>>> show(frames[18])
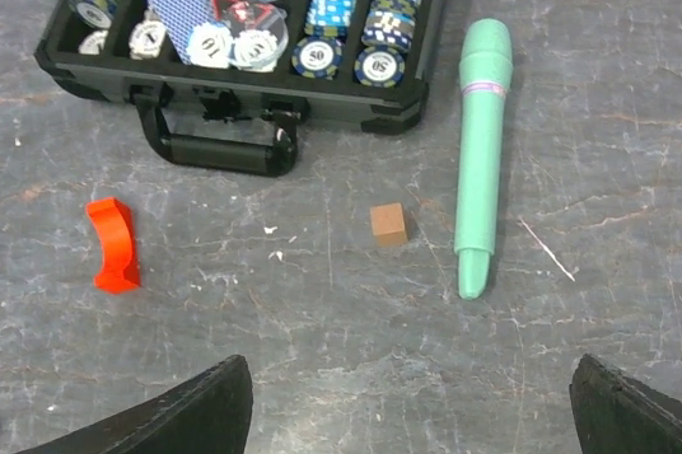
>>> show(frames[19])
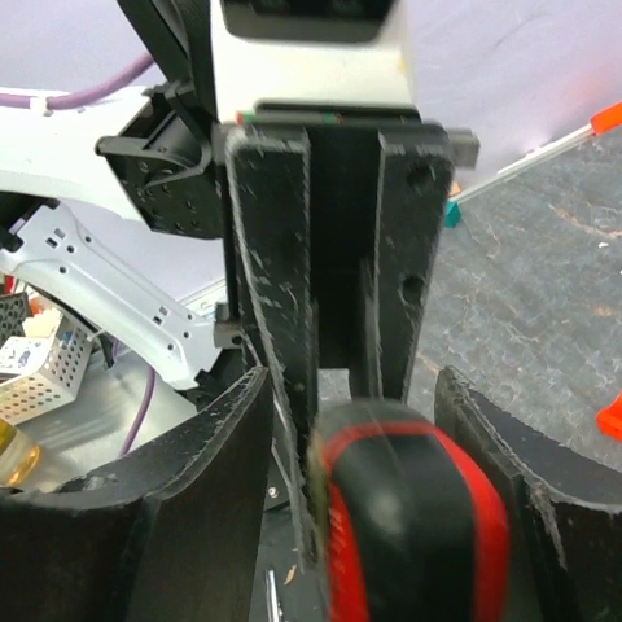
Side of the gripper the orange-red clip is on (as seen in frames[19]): right
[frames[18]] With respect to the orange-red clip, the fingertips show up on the right side of the frame.
